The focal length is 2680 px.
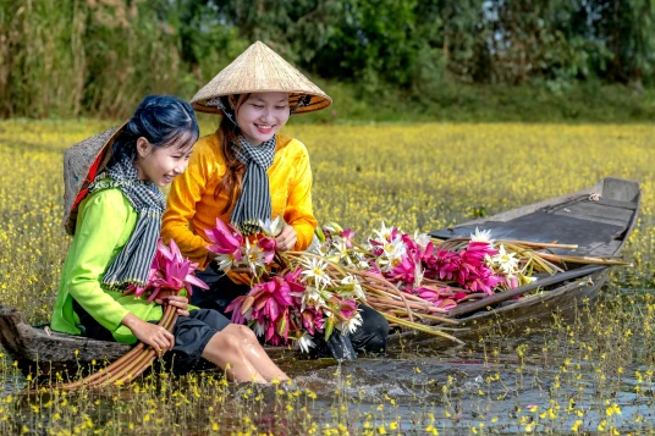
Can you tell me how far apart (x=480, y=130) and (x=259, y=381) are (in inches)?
1517

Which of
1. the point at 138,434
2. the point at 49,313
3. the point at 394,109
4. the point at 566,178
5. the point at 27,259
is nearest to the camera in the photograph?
the point at 138,434

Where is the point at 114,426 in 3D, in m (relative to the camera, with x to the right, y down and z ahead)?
(-0.84, 0.82, 10.52)

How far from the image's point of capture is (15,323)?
35.5ft

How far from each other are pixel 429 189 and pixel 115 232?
17.6 meters

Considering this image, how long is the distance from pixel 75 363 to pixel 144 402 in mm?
524

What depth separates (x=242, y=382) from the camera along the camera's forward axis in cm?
1163

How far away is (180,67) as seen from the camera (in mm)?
54763

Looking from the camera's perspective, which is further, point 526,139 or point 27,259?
point 526,139

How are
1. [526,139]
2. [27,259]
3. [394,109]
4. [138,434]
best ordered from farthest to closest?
[394,109] → [526,139] → [27,259] → [138,434]

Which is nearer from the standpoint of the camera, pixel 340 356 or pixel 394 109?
pixel 340 356

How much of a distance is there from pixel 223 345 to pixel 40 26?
30.7 metres

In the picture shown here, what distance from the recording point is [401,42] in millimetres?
61944

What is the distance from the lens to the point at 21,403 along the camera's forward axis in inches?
444

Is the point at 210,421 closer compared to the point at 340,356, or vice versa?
the point at 210,421

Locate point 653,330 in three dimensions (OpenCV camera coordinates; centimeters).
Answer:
(179, 62, 1476)

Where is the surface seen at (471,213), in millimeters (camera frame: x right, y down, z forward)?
(1337, -45, 24980)

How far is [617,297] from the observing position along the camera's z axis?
17.1m

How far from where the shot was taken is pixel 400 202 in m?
25.9

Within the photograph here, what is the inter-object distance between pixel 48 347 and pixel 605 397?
2.49 meters

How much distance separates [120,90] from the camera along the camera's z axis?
45.3 metres

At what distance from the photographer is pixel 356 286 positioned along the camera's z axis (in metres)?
12.8

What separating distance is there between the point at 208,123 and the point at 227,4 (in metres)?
14.8
